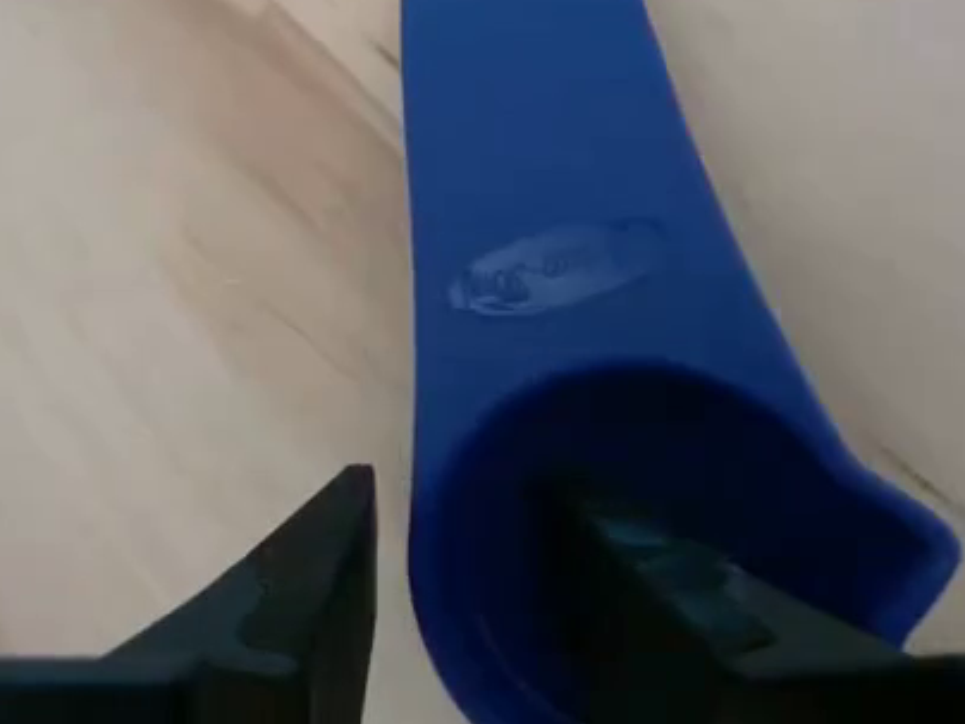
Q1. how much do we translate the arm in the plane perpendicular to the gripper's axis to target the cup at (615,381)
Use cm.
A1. 1.7 cm right, 1.9 cm up

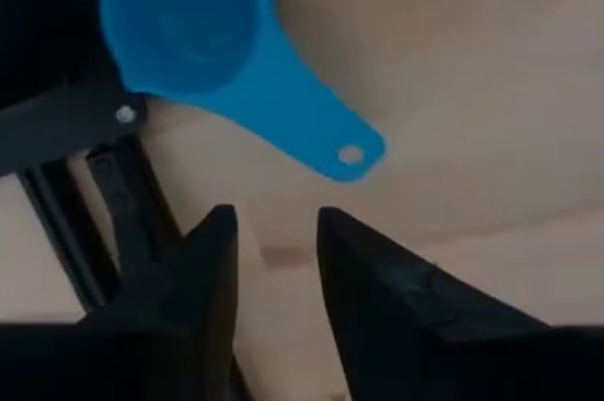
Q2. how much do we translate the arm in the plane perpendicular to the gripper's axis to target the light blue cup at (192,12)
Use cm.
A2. 3.1 cm left, 3.7 cm up

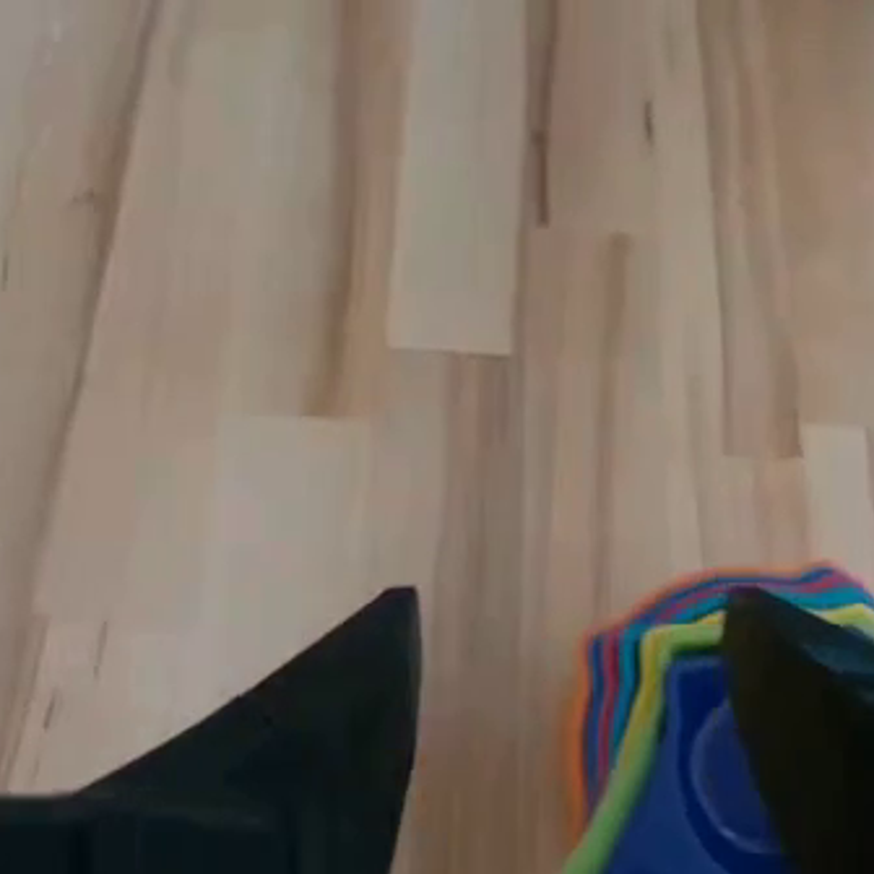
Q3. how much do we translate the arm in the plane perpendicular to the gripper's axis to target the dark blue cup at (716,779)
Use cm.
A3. 3.3 cm right, 6.5 cm down

